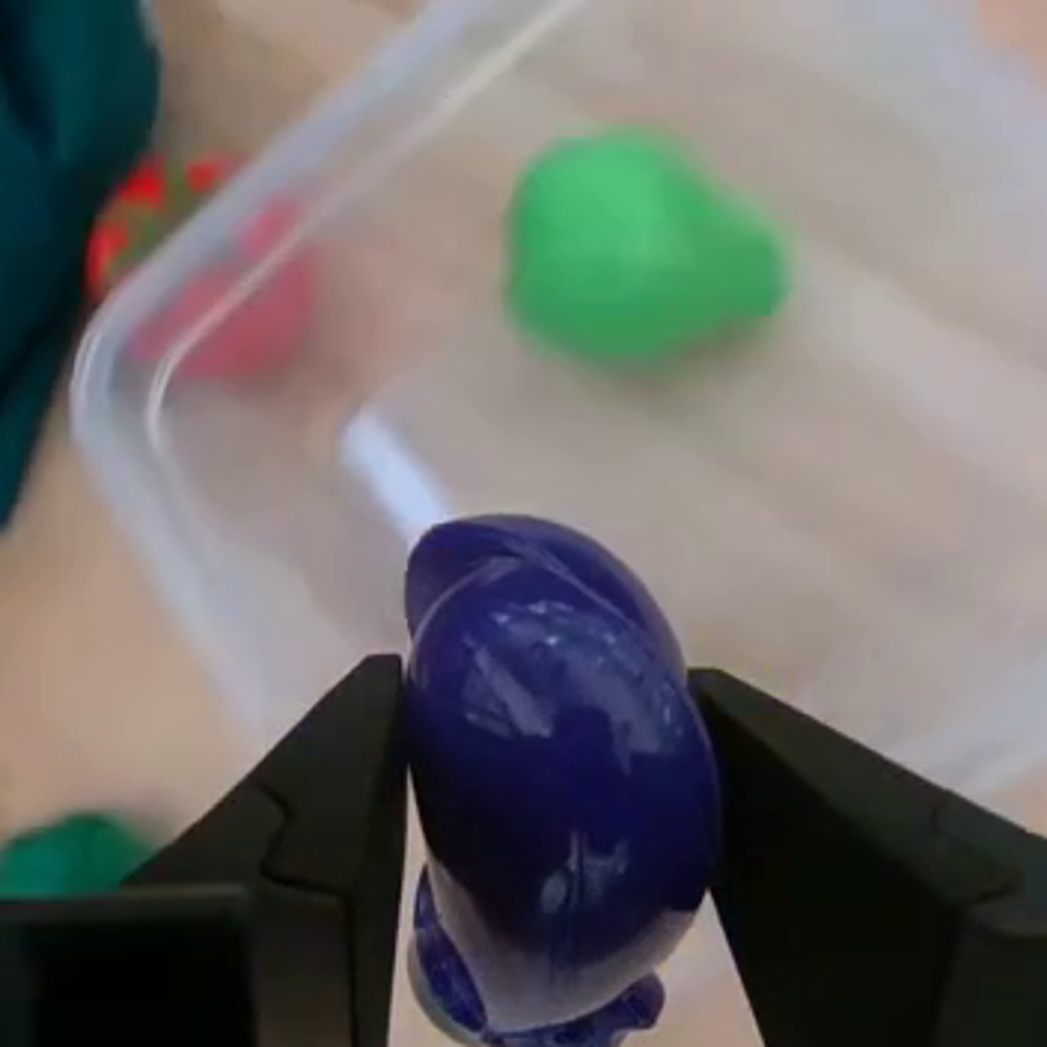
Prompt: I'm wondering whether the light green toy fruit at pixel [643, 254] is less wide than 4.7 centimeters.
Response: nope

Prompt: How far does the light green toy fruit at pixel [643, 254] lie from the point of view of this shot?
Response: 19.7 centimeters

